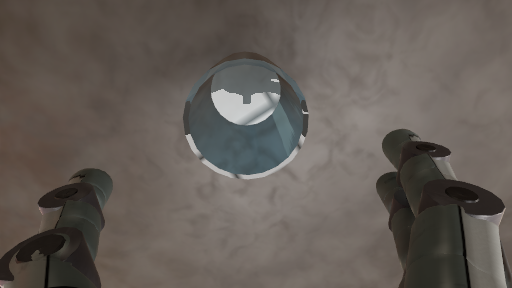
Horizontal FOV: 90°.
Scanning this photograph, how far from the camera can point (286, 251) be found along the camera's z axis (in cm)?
30.9

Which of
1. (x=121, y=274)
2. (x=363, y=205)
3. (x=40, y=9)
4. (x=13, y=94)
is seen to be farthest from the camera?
(x=121, y=274)

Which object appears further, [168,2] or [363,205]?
[363,205]

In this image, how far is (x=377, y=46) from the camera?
0.740ft

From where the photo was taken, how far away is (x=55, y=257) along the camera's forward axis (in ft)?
0.224

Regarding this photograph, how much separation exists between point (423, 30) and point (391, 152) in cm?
17.2

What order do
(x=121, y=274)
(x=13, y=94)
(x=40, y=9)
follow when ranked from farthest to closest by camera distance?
(x=121, y=274) > (x=13, y=94) > (x=40, y=9)

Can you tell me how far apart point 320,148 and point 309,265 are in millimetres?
158

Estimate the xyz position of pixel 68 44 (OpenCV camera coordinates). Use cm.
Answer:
(-15.7, -8.4, 21.5)

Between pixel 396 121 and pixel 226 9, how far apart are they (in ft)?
0.622

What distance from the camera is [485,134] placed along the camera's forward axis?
10.29 inches

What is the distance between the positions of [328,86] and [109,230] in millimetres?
280

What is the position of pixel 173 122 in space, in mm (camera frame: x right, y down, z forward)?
(-78, -20, 244)

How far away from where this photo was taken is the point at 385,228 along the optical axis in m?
0.302

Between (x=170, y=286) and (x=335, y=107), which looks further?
(x=170, y=286)

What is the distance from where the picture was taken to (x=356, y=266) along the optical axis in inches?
12.69

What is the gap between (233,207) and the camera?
11.11 inches

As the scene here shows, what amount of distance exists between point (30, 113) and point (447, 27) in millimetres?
380

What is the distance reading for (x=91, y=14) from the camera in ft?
0.682

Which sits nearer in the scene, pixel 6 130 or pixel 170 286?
pixel 6 130

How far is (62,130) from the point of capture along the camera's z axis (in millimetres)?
242

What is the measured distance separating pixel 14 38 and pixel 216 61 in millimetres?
166

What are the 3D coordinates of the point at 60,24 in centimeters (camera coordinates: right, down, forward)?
(-16.0, -9.8, 21.0)
